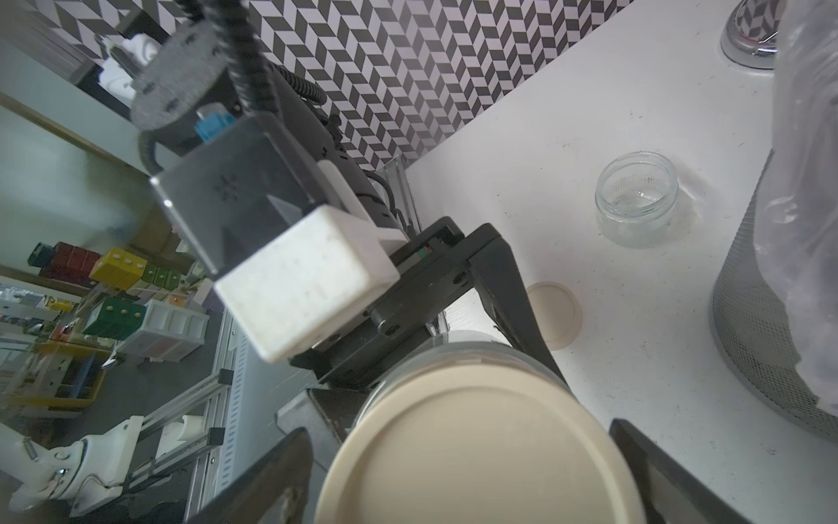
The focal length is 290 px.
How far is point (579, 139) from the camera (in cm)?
46.0
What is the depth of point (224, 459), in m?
0.512
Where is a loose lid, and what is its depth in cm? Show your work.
Pixel: (554, 315)
Opposite edges: (547, 281), (569, 344)
Apparent size = sqrt((569 - 547)^2 + (344 - 281)^2) = 67 px
Physical size: about 7.9 cm
Depth = focal length * physical size / apparent size = 290 * 7.9 / 67 = 34.2 cm
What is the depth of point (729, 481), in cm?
24.6
